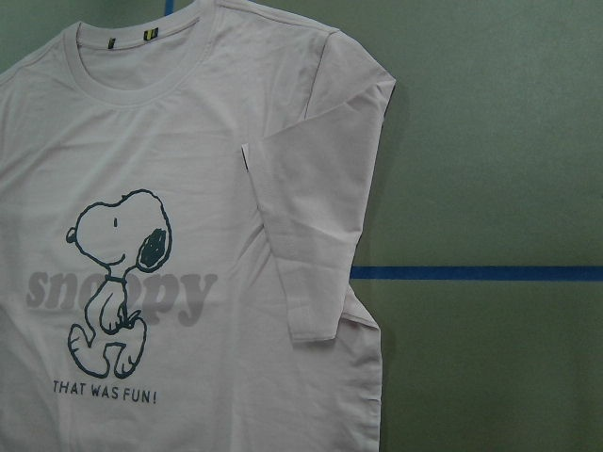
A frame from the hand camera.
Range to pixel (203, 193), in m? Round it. 0.39
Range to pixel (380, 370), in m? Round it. 0.32
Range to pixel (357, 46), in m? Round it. 0.37
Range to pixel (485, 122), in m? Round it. 0.33
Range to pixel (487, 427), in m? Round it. 0.29
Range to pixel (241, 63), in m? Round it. 0.41
